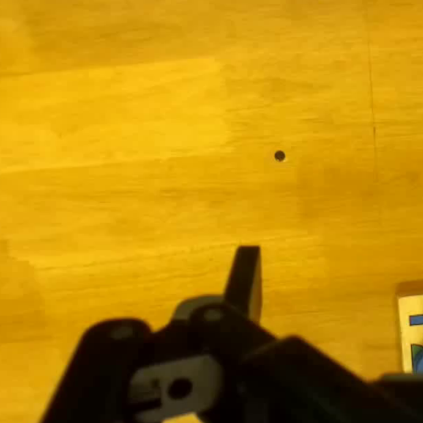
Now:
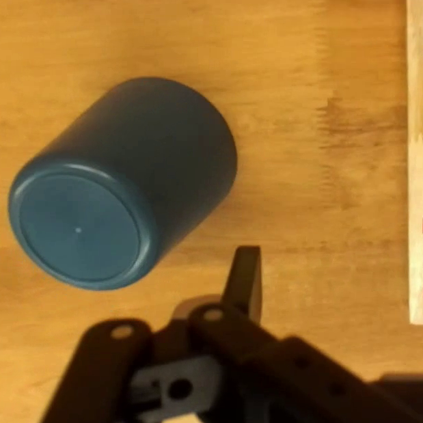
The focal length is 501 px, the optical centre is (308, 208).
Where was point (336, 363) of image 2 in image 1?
on the gripper
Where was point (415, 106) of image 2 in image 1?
hidden
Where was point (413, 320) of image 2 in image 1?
out of view
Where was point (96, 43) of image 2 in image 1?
hidden
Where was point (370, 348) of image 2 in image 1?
out of view
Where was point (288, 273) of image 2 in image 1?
out of view
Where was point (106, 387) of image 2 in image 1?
on the gripper
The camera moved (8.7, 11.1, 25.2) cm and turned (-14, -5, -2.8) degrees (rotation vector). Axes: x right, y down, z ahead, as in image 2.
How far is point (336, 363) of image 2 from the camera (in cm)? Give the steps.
In image 1: it moves with the camera, so can't triangulate
Depth by eye ≈ 9.1 cm
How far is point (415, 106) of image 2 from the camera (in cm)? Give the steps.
In image 1: hidden, so can't triangulate
Depth by eye ≈ 22.7 cm
